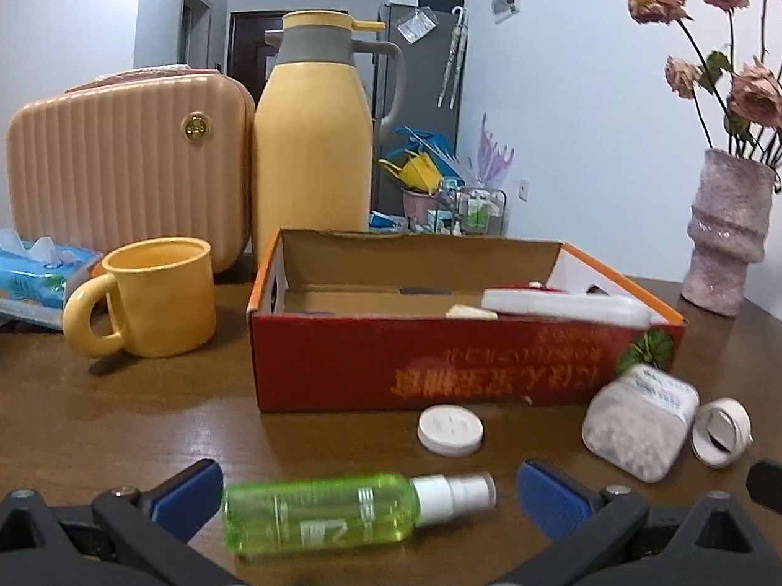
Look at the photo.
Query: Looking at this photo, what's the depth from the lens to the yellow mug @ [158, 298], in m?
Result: Around 0.325 meters
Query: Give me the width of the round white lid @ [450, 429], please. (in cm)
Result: Around 4.1 centimeters
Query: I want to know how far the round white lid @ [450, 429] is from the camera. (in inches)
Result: Around 10.9 inches
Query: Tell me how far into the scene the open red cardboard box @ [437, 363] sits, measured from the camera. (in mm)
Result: Around 288 millimeters
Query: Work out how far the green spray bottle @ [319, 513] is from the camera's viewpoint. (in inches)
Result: Around 7.4 inches
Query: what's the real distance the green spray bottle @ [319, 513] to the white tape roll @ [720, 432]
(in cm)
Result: Around 27.6 centimeters
